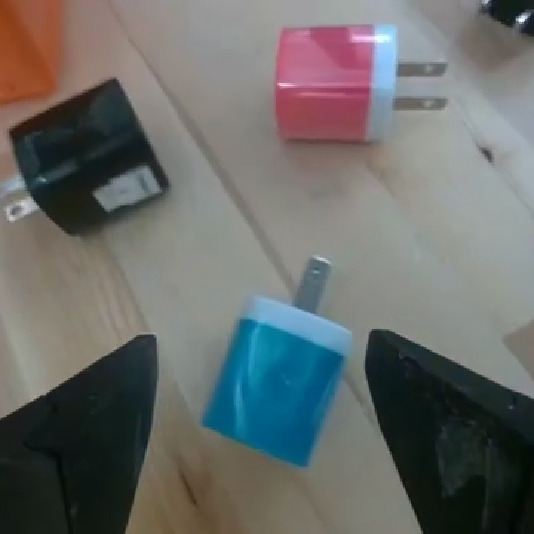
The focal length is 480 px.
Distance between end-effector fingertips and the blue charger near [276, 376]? 0.6 cm, roughly.
